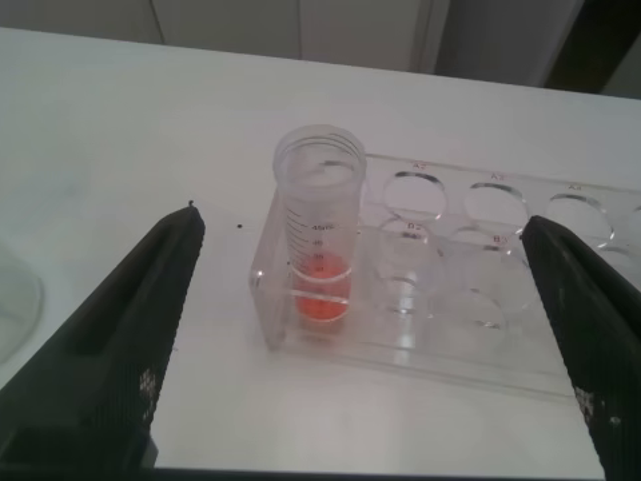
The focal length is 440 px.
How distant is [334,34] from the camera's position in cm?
94.0

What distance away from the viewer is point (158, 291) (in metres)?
0.092

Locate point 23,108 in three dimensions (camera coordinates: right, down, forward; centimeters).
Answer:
(-22.3, -9.9, 32.7)

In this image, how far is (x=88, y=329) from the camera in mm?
79

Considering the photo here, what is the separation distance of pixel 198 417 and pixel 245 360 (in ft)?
0.112

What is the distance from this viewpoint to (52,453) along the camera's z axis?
61mm

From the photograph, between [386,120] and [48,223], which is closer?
[48,223]

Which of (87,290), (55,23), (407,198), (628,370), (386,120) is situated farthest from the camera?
(55,23)

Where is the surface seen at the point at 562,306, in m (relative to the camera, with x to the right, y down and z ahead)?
(0.056, 0.015, 0.098)

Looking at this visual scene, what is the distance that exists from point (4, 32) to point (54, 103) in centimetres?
11.9

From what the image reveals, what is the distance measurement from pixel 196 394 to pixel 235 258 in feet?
0.256

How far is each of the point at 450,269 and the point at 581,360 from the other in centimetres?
11.3

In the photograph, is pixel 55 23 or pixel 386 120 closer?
pixel 386 120

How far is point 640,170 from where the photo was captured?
0.296 metres

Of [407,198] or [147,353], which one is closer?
[147,353]

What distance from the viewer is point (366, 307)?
0.228 m

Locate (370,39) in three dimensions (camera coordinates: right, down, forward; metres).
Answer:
(0.101, -0.401, 0.866)

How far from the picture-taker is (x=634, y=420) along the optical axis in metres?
0.073

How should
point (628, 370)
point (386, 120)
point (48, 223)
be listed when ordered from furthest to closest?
point (386, 120), point (48, 223), point (628, 370)

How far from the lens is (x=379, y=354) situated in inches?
8.68

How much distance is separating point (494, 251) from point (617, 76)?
1.374 meters

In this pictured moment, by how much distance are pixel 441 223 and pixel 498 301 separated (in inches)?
1.96

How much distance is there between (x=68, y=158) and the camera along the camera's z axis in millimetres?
298
